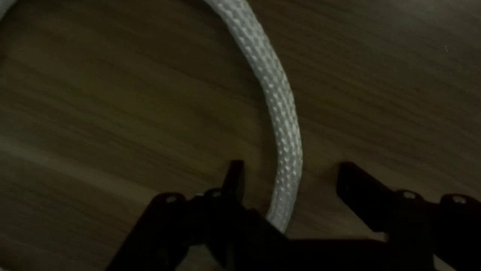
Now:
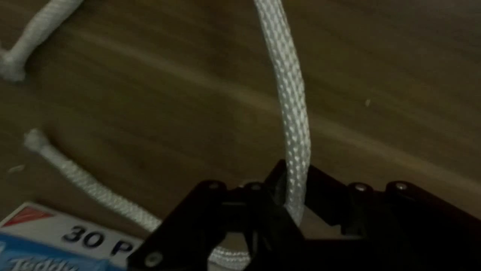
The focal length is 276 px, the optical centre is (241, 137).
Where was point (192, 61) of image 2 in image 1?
[32, 140]
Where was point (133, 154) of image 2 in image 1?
out of view
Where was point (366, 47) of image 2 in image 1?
[247, 137]
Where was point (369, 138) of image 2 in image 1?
hidden
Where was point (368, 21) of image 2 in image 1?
[246, 108]
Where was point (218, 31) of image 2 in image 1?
[61, 107]
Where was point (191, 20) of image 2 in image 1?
[23, 92]
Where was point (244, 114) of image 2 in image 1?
[109, 202]
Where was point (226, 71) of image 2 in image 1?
[78, 153]
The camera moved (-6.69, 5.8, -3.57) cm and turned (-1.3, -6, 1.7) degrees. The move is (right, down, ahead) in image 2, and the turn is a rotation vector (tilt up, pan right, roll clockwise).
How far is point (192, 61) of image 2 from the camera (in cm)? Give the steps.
Same point in image 1: (32, 140)
Lens distortion: small
With the camera's turn undone = (32, 140) rotated by (1.3, 6, -1.7) degrees = (74, 139)
Disparity in x = 74 − 192 = -118 px
Pixels from centre = 74 − 241 = -167 px
Depth = (focal length × move right − pixels from centre × move ahead) ÷ disparity = (276 × (-6.69) − (-167) × (-3.57)) ÷ (-118) = (-1846.44 − 596.19) ÷ (-118) = -2442.63 ÷ (-118) = 20.7 cm
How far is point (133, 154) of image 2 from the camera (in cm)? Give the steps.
Same point in image 1: out of view, so can't triangulate
Depth ≈ 24.7 cm
